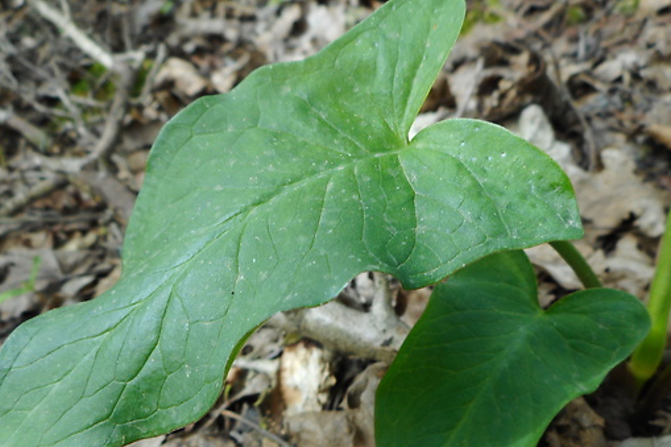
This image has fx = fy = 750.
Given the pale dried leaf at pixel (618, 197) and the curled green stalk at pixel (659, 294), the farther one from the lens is the pale dried leaf.
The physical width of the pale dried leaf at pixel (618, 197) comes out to 3.6 cm.
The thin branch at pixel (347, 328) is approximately 1.7 cm in width.
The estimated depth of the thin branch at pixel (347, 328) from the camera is 29.3 cm.
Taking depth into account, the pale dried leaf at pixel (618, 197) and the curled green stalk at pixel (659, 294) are 9.0 cm apart.
